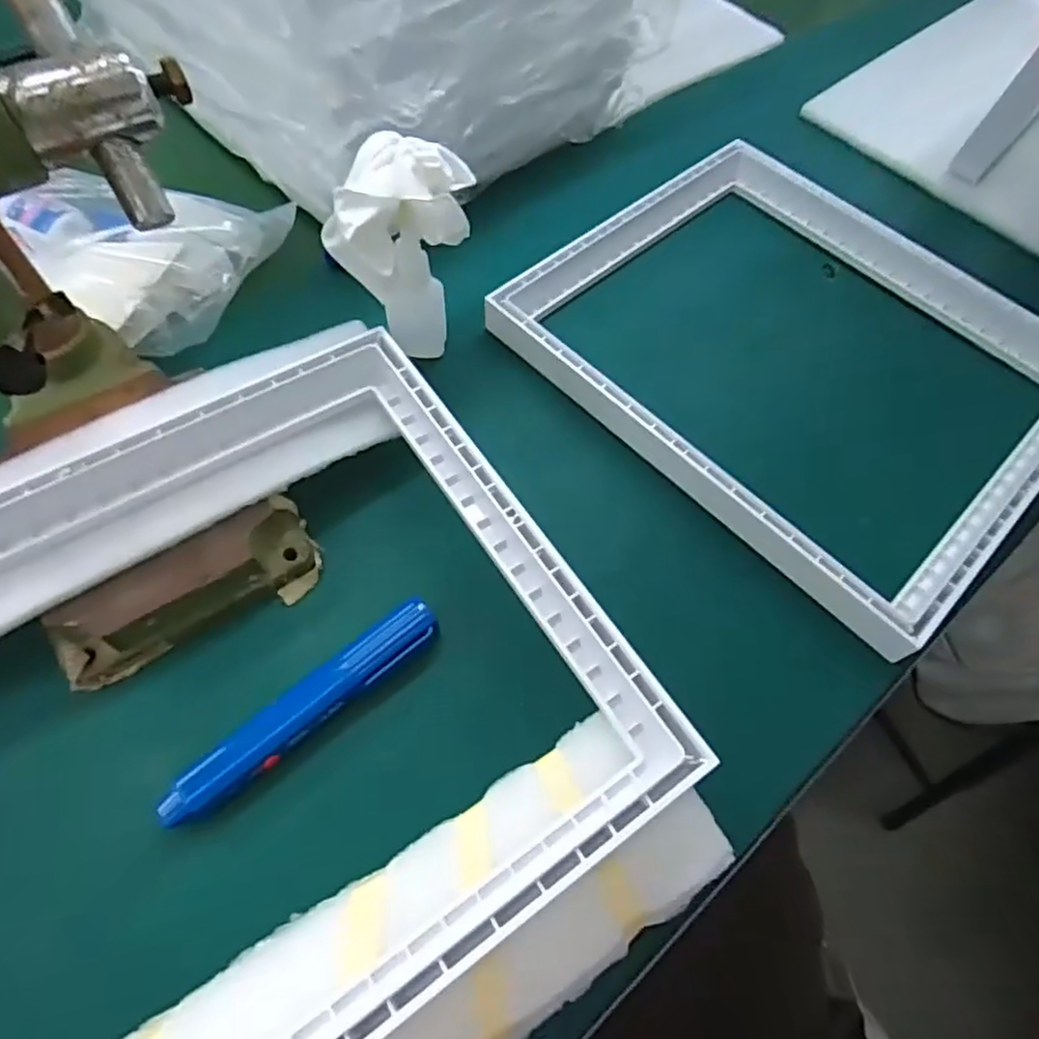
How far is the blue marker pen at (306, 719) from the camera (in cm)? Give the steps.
Edge pixels: (160, 824), (431, 610)
Real size parallel to the image plane ≈ 16.5 cm
Size in pixels = √((431 - 160)² + (824 - 610)²) = 345 px
Focal length ≈ 660 px
Depth = focal length · real size / size in pixels = 660 · 16.5 / 345 = 31.6 cm
